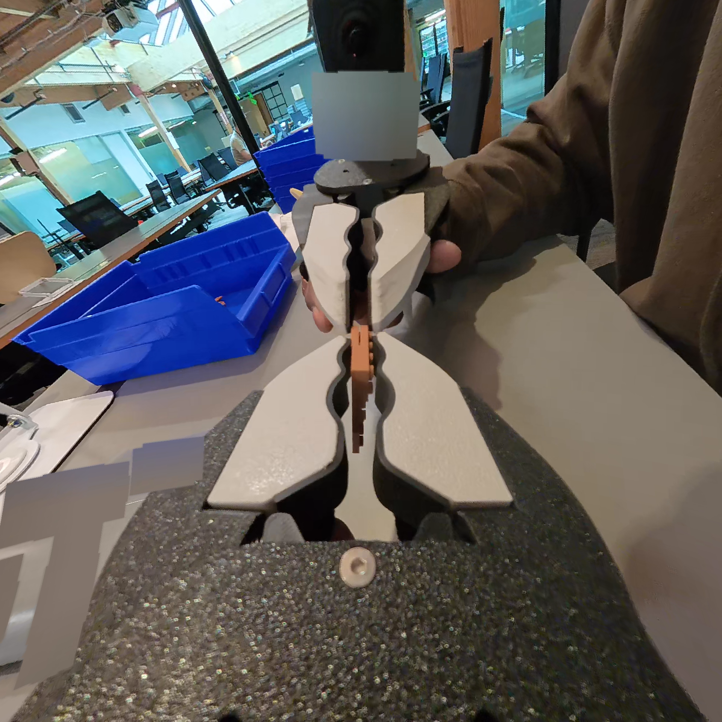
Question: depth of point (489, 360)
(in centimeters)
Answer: 24.2 cm

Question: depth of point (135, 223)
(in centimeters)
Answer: 282.4 cm

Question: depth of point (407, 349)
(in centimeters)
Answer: 11.5 cm

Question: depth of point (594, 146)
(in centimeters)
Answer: 27.3 cm

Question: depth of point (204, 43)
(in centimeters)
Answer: 113.5 cm

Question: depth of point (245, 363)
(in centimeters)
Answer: 35.4 cm

